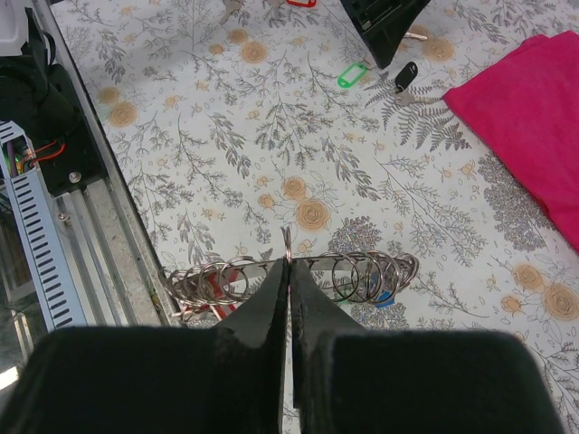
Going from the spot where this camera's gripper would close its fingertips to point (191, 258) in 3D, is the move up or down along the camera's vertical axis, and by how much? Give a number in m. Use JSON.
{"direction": "down", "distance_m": 0.024}

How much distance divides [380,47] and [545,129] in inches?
9.12

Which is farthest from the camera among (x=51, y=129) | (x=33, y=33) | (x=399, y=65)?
(x=399, y=65)

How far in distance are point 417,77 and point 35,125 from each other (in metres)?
0.488

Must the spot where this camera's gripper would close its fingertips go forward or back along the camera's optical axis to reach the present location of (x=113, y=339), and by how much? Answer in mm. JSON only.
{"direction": "back", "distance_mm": 115}

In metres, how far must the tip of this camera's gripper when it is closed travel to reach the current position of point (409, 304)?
0.276

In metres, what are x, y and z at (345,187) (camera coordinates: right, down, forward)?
(0.064, -0.041, 0.431)

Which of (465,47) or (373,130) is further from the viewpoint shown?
(465,47)

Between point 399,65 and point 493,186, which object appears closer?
point 493,186

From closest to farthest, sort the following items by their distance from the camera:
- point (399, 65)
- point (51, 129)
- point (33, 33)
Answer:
point (33, 33) → point (51, 129) → point (399, 65)

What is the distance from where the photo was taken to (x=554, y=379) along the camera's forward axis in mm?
356

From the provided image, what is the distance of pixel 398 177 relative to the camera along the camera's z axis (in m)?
0.435

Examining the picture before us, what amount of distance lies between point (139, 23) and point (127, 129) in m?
0.188

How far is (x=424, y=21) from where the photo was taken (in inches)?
20.59

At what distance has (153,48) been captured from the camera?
1.680ft

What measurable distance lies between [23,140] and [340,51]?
44.8cm

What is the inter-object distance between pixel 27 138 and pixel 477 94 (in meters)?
0.594

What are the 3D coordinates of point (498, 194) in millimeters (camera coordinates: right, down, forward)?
(249, -32, 426)

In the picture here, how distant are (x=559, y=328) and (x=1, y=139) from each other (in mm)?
710

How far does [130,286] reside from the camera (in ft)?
1.291

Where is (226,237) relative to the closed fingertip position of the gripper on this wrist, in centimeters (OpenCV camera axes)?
(-7.6, 0.0, 26.3)

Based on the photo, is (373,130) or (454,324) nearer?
(454,324)

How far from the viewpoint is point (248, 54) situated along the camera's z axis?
1.657ft

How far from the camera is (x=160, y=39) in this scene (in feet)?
1.698

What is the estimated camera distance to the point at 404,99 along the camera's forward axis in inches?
18.69

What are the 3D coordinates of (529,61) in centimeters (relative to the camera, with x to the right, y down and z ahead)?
(31.6, -21.3, 46.7)

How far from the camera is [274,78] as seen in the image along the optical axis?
1.607ft
